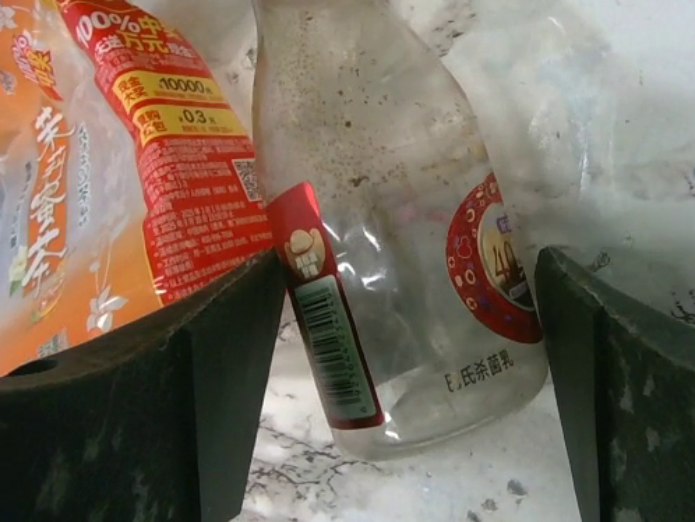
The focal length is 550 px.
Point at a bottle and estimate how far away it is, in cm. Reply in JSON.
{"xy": [412, 295], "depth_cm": 12.4}
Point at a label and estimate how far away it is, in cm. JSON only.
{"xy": [486, 271], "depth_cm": 12.5}
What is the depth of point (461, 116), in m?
0.14
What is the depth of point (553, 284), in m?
0.13
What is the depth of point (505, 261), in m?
0.13
